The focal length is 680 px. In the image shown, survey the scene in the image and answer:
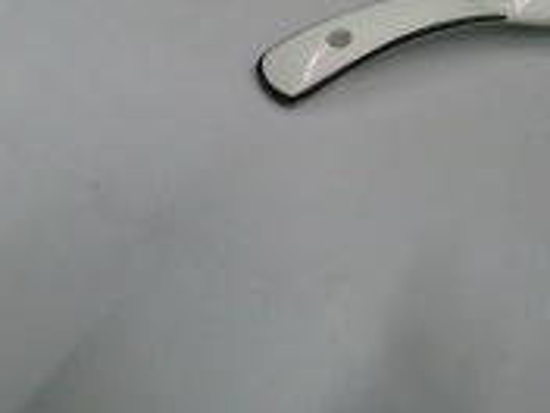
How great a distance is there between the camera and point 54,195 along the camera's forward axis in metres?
0.139

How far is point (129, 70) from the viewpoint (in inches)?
6.50

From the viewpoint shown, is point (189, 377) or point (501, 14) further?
point (501, 14)

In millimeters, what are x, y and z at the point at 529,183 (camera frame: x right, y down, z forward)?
(59, -6, 168)

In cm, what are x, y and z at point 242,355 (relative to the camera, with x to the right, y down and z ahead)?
(-0.7, 2.8, 12.7)

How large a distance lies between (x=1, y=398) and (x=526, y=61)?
0.161 metres

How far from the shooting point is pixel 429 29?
17.8 cm

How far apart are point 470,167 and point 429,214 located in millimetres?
20

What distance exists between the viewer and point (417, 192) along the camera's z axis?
0.523ft

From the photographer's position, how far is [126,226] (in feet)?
0.454

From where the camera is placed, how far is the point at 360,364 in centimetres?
13.1

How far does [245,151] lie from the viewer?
6.17 inches

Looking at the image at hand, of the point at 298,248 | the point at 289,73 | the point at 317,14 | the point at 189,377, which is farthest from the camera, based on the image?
the point at 317,14

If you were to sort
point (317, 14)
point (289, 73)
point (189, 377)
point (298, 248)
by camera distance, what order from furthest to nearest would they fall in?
point (317, 14), point (289, 73), point (298, 248), point (189, 377)

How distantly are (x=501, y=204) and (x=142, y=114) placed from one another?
8.5 centimetres

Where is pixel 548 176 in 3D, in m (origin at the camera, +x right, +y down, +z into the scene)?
(0.064, -0.007, 0.171)

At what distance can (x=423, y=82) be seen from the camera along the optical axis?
182 mm

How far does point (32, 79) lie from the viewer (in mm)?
158

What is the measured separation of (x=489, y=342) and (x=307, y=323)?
0.036m

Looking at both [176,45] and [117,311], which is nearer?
[117,311]

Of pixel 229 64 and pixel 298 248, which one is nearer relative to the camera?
pixel 298 248
